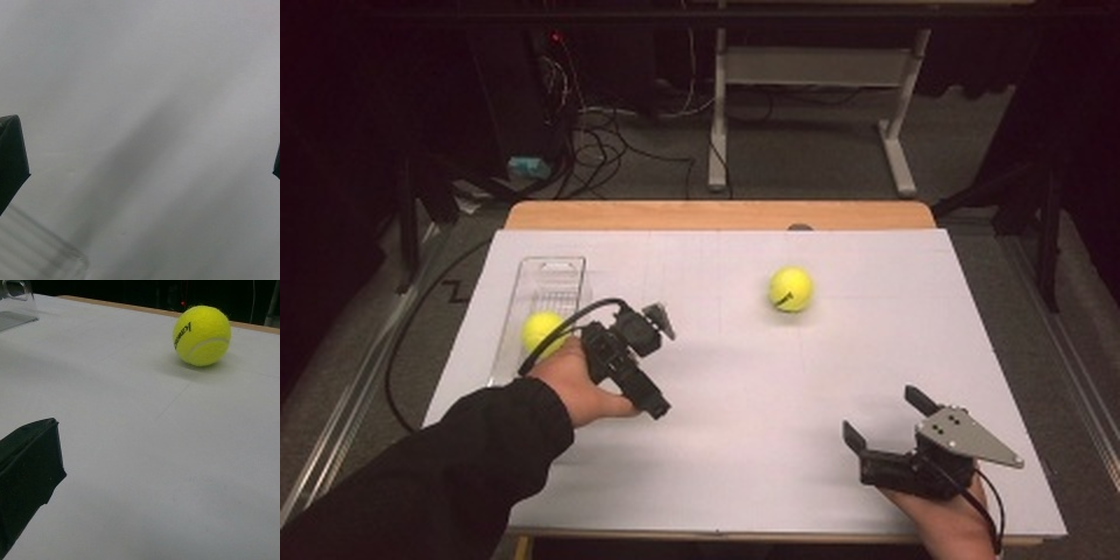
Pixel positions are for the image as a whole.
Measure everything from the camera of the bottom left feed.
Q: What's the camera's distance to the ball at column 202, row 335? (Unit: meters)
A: 0.258 meters
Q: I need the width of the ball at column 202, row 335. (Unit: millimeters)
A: 60 millimeters
